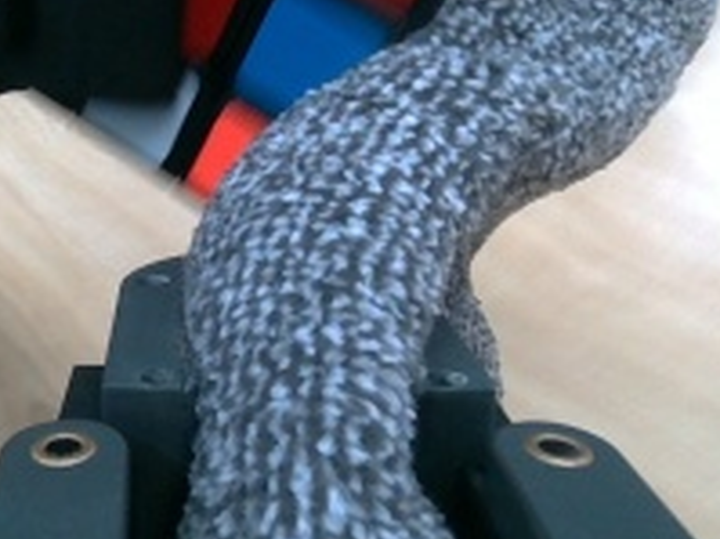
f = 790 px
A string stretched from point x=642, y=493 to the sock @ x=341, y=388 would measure 1.0 in.
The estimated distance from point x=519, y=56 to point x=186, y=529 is 2.4 in.
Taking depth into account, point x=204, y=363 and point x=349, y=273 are 0.7 in apart.
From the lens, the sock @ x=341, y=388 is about 2.8 in away.
